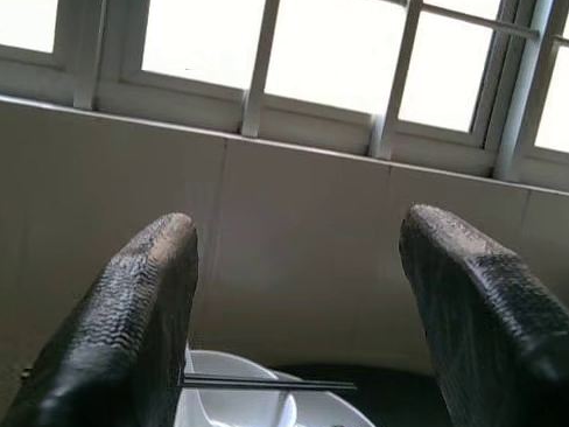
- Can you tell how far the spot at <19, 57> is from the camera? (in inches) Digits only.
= 20.1
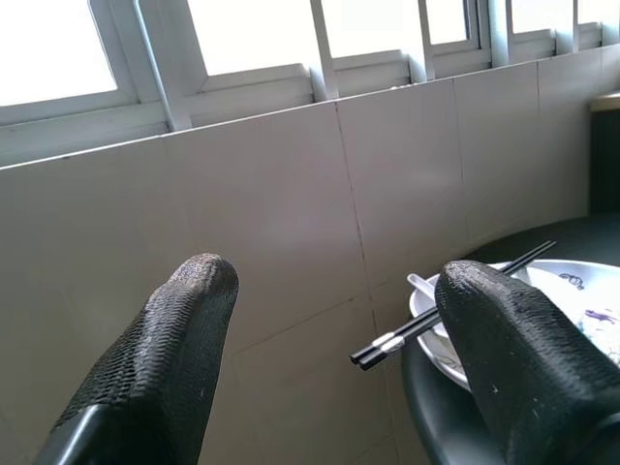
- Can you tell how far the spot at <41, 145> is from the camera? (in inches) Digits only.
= 14.8
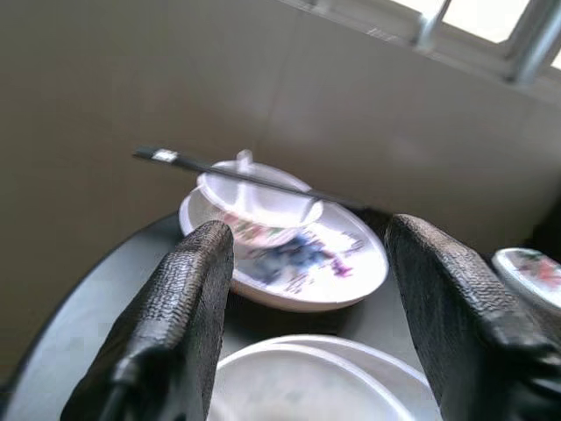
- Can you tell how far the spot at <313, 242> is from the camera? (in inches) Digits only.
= 16.7
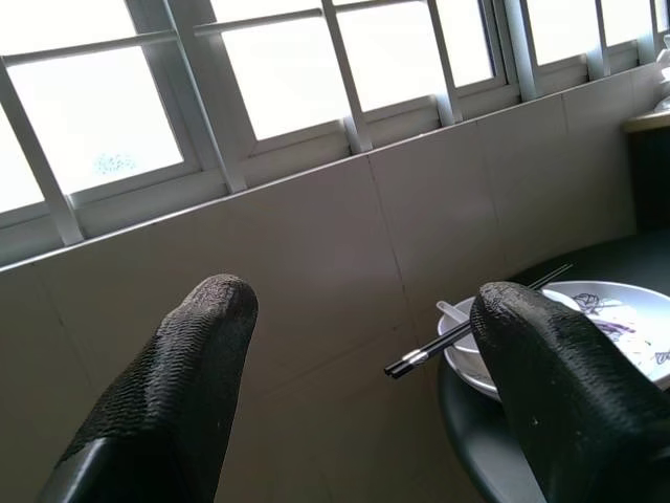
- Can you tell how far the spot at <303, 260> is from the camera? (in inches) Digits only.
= 20.4
